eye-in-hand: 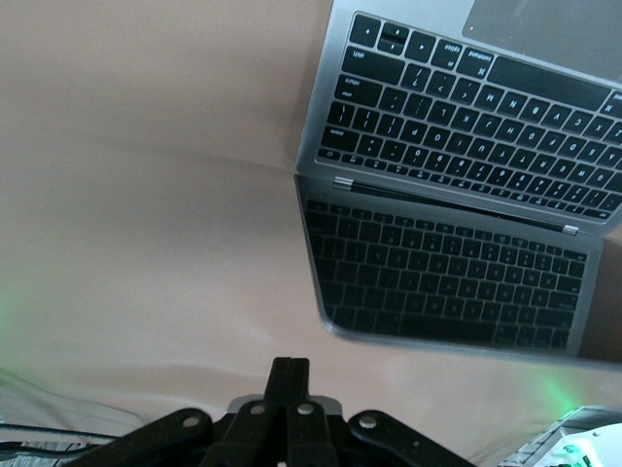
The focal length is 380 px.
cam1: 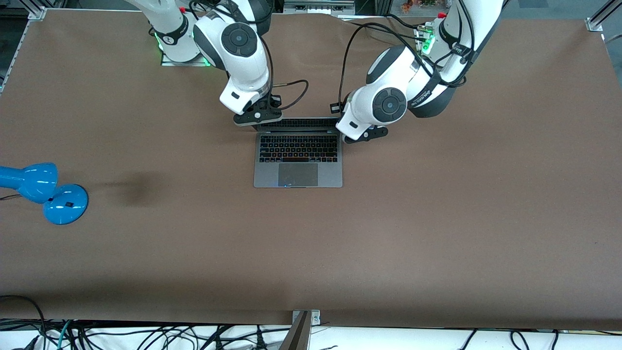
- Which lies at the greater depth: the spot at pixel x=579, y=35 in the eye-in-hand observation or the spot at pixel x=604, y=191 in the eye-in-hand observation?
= spot at pixel x=604, y=191 in the eye-in-hand observation
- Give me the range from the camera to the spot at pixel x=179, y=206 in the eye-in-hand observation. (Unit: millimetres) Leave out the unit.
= 318
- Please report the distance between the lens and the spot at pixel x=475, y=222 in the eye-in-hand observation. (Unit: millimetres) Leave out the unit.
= 320
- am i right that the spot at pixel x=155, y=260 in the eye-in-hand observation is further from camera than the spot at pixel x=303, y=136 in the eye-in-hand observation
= yep
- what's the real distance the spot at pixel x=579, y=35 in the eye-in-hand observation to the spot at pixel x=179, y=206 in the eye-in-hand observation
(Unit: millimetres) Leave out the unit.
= 315
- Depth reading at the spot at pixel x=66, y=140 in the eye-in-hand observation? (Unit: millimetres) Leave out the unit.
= 278
